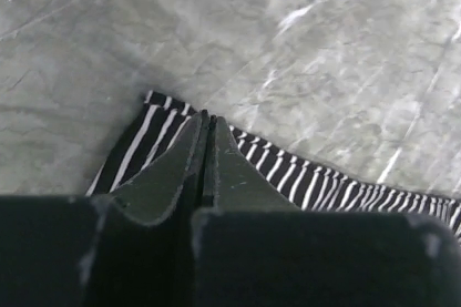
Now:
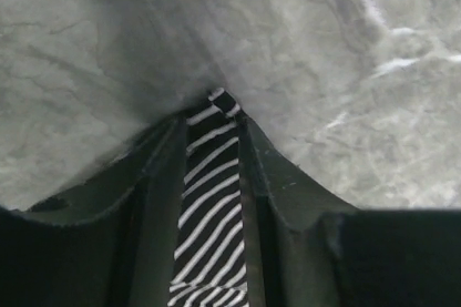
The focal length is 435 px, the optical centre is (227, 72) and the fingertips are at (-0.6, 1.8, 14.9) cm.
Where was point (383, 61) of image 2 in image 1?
[282, 17]
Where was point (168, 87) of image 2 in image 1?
[114, 99]
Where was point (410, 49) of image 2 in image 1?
[300, 0]
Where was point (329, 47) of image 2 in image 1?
[229, 23]
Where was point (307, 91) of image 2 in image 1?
[230, 63]
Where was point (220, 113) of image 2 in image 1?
[160, 108]
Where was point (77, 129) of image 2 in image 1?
[59, 156]
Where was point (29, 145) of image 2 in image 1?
[28, 181]
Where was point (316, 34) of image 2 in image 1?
[212, 17]
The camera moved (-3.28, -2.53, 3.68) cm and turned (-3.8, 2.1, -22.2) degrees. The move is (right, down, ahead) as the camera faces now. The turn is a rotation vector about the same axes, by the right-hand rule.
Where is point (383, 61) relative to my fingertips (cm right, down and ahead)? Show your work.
Same point in image 1: (282, 17)
Lens distortion: small
Corrected for the turn = (282, 17) rotated by (3.8, -2.1, 22.2) degrees = (289, 10)
Disparity in x = 289 - 383 = -94 px
Pixels from centre = 289 - 227 = 62 px
Depth = (focal length × move right - pixels from centre × move ahead) / disparity = (435 × (-3.28) - 62 × 3.68) / (-94) = (-1426.8 - 228.16) / (-94) = -1654.96 / (-94) = 17.6 cm
Right of the camera = (x - centre x) × depth / focal length = (383 - 227) × 17.6 / 435 = 6.3 cm
Down from the camera = (y - centre y) × depth / focal length = (61 - 72) × 17.6 / 435 = -0.4 cm
From the fingertips = (right, down, depth) - fingertips = (6.3, -0.4, 17.6) - (-0.6, 1.8, 14.9) = (6.9, -2.2, 2.7) cm
Would the fingertips close on that exact spot? no
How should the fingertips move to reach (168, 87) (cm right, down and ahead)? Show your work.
Same point in image 1: (114, 99)
Lens distortion: small
Corrected for the turn = (114, 99) rotated by (3.8, -2.1, 22.2) degrees = (101, 23)
Disparity in x = 101 - 168 = -67 px
Pixels from centre = 101 - 227 = -126 px
Depth = (focal length × move right - pixels from centre × move ahead) / disparity = (435 × (-3.28) - (-126) × 3.68) / (-67) = (-1426.8 - (-463.68)) / (-67) = -963.12 / (-67) = 14.4 cm
Right of the camera = (x - centre x) × depth / focal length = (168 - 227) × 14.4 / 435 = -2.0 cm
Down from the camera = (y - centre y) × depth / focal length = (87 - 72) × 14.4 / 435 = 0.5 cm
From the fingertips = (right, down, depth) - fingertips = (-2.0, 0.5, 14.4) - (-0.6, 1.8, 14.9) = (-1.4, -1.3, -0.5) cm
Would the fingertips close on that exact spot? maybe
